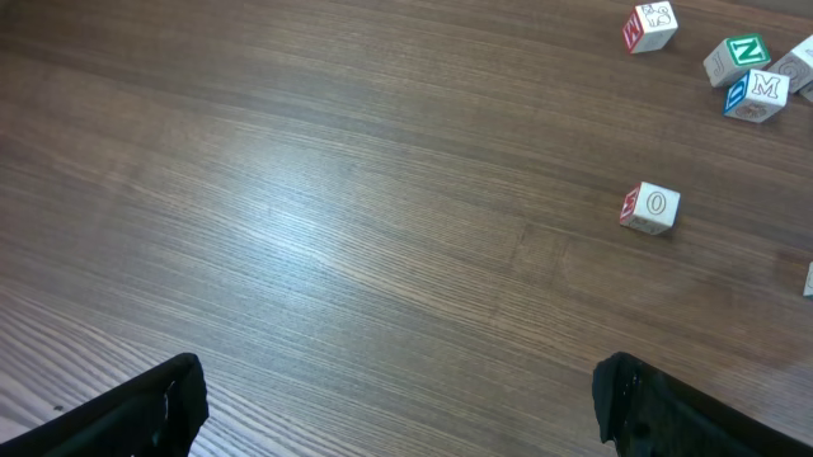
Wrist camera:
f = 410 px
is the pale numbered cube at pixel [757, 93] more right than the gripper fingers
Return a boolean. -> True
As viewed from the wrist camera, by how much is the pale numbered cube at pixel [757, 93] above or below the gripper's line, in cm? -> up 2.3
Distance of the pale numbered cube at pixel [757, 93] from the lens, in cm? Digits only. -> 35.3
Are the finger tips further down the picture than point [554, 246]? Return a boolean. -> True
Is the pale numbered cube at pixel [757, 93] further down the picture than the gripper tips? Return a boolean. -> False
